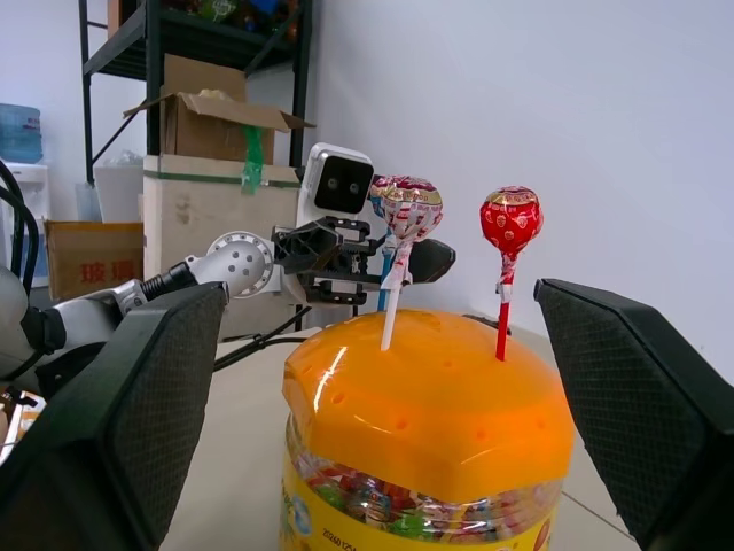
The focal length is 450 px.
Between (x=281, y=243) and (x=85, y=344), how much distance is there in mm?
166

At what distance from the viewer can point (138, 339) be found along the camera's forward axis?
0.227 feet

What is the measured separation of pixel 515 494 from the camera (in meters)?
0.17

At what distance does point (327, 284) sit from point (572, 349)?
0.22m

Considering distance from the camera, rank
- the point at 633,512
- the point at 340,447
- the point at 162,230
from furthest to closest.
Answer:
the point at 162,230, the point at 340,447, the point at 633,512

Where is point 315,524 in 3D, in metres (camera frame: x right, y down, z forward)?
(-0.021, 0.115, 0.207)

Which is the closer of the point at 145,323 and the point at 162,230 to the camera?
the point at 145,323

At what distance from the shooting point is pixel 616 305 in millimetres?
75

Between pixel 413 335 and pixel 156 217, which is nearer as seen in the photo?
pixel 413 335

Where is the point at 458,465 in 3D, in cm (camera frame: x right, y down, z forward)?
(3.6, 7.1, 16.7)

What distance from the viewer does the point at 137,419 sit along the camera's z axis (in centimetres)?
6.1

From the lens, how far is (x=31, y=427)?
0.06 metres

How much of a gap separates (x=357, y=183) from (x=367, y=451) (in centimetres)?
19.6

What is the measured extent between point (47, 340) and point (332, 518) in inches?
9.48

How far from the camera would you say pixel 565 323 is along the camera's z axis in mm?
91

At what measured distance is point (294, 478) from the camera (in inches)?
8.62

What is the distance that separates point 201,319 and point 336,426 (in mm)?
123

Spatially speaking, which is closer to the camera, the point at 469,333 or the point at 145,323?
the point at 145,323

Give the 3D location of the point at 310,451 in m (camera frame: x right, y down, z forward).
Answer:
(-0.023, 0.080, 0.204)

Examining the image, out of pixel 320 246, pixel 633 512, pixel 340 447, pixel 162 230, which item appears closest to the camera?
pixel 633 512

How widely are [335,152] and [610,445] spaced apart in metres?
0.27

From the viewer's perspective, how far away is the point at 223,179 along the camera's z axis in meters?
1.11

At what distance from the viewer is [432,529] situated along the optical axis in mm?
174
